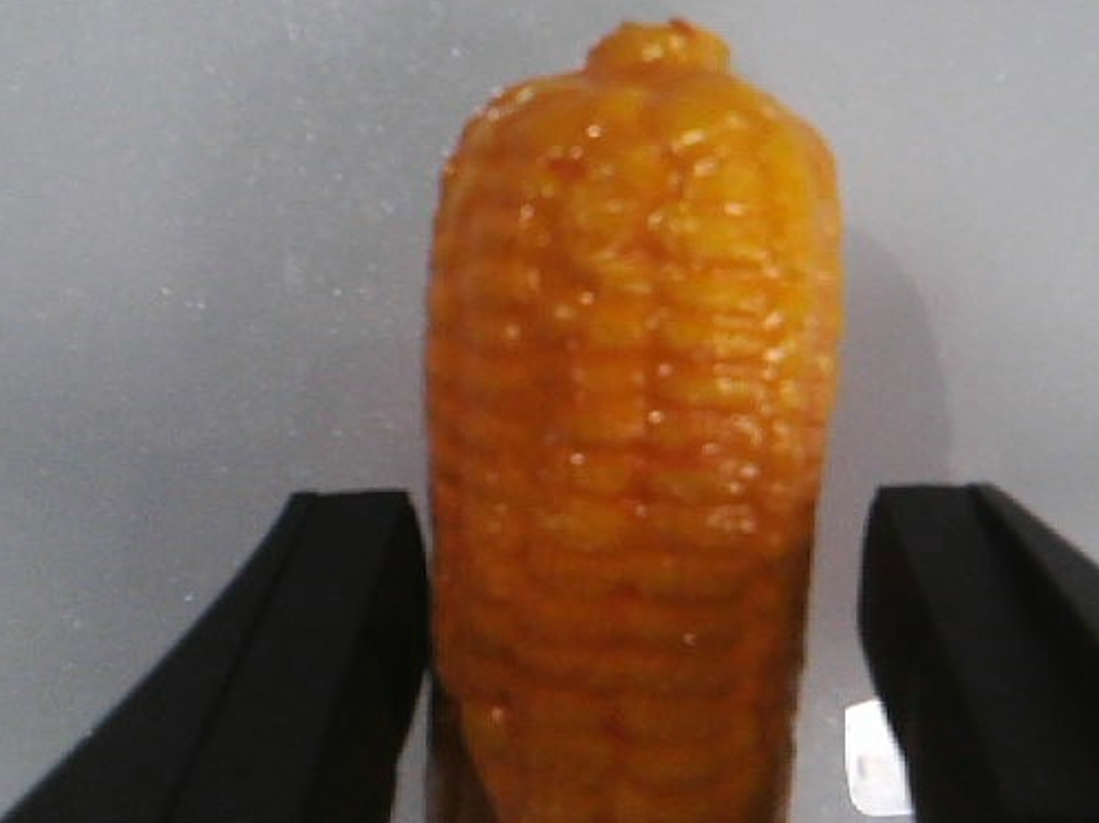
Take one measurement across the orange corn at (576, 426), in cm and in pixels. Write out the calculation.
Real size ≈ 3.8 cm
Edge pixels: (427, 426), (828, 426)
Apparent size = 828 − 427 = 401 px
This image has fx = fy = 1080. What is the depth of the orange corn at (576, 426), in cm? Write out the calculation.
Depth = focal length × real size ÷ apparent size = 1080 × 3.8 ÷ 401 = 10.2 cm
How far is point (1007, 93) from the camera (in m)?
0.142
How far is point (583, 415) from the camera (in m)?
0.096
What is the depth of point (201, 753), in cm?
7.7
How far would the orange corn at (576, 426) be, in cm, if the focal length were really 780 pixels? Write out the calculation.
Depth = focal length × real size ÷ apparent size = 780 × 3.8 ÷ 401 = 7.4 cm
